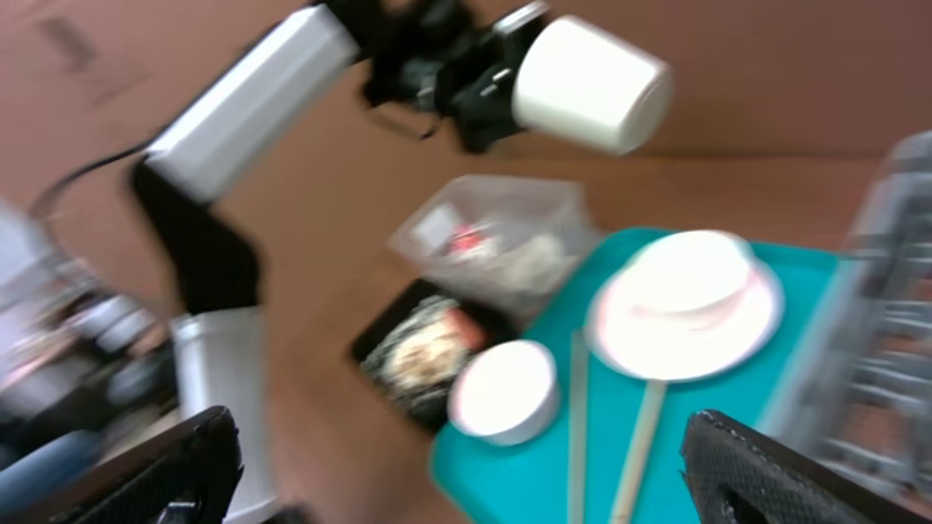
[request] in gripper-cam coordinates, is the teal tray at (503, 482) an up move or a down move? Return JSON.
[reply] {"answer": "down"}
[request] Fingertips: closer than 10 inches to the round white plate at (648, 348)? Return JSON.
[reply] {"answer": false}
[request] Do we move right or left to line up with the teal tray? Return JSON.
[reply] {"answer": "right"}
